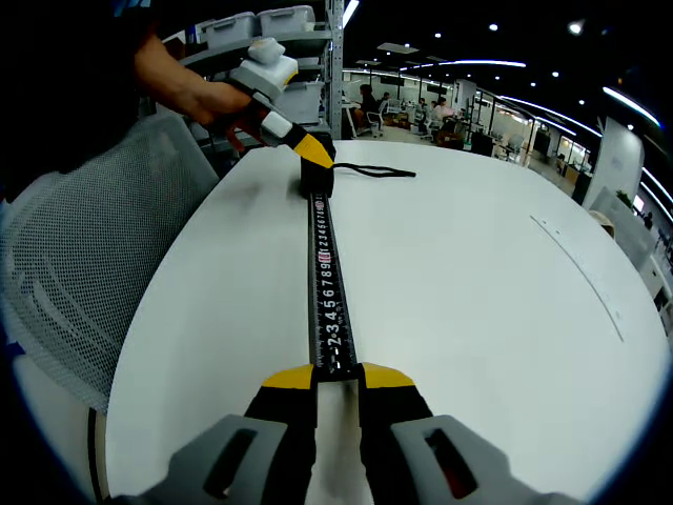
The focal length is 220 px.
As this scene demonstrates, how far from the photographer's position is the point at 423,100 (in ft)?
14.87

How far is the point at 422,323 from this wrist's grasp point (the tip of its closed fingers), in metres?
0.06

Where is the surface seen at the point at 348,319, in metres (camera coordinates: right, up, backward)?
(0.006, -0.040, -0.145)

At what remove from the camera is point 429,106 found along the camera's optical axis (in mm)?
4168

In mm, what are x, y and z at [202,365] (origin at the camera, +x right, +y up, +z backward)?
(-96, -73, -120)

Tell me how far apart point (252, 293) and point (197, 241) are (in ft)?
0.41

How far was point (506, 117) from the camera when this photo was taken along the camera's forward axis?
358.1 centimetres

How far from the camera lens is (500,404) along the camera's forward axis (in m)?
0.10

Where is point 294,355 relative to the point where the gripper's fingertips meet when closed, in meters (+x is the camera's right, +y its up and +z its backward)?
(-0.033, 0.000, -0.008)

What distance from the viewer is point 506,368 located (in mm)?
115

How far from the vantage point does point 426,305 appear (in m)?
0.16

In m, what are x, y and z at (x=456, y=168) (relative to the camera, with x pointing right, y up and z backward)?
(0.280, 0.219, -0.449)

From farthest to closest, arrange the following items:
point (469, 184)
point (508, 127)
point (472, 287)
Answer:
point (508, 127) > point (469, 184) > point (472, 287)

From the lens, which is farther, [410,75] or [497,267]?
[410,75]

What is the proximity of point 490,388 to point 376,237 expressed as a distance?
0.584ft

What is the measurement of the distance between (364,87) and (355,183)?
18.367 feet

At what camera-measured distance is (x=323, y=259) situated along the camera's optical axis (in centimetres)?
19.0

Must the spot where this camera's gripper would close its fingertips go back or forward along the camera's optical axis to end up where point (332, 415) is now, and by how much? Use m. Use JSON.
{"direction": "back", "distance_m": 0.021}

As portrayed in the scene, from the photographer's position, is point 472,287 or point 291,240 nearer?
point 472,287

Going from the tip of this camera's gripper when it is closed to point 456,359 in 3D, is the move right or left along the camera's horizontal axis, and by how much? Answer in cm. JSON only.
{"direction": "right", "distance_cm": 7.7}

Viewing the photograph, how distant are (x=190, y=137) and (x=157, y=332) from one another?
371mm

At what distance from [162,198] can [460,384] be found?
0.42 meters

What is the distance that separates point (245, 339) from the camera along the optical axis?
13.9 cm

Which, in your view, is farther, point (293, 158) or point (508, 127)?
point (508, 127)

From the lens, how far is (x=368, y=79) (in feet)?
15.19

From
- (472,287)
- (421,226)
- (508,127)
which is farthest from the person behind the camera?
(508,127)

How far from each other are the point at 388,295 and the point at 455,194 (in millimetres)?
262
